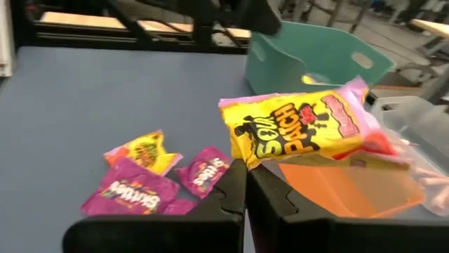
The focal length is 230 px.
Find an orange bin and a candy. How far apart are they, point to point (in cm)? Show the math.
Orange bin: at (365, 192), depth ~ 32.9 cm
Candy: at (283, 125), depth ~ 10.0 cm
Gap across the image ~ 20.2 cm
Depth gap = 32.9 - 10.0 = 22.9 cm
Total distance = sqrt(gap across the image**2 + depth gap**2) = sqrt(20.2**2 + 22.9**2) = 30.5 cm
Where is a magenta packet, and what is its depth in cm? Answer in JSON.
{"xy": [200, 175], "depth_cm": 29.2}
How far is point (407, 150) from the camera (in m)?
0.425
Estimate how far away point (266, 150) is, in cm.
9.5
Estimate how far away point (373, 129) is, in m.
0.093
